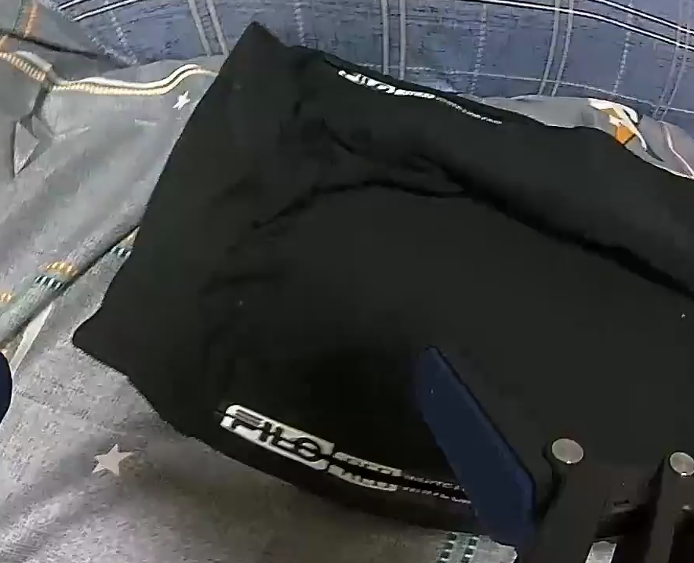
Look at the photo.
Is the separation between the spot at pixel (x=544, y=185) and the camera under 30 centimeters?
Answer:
yes
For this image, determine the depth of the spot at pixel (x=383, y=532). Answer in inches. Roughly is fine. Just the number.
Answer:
7
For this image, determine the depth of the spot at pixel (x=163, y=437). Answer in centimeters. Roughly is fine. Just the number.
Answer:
19
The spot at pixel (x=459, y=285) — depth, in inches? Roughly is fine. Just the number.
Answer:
9
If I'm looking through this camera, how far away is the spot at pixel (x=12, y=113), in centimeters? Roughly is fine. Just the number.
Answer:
23
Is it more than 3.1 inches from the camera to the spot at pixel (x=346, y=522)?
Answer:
yes
